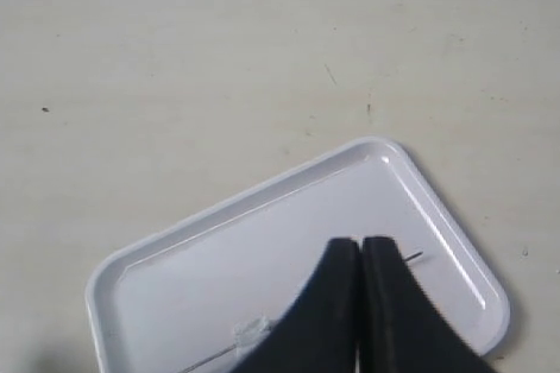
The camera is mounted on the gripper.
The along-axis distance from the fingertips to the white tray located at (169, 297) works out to 26.1 cm.
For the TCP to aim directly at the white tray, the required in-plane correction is 13.9 cm left and 19.9 cm down.
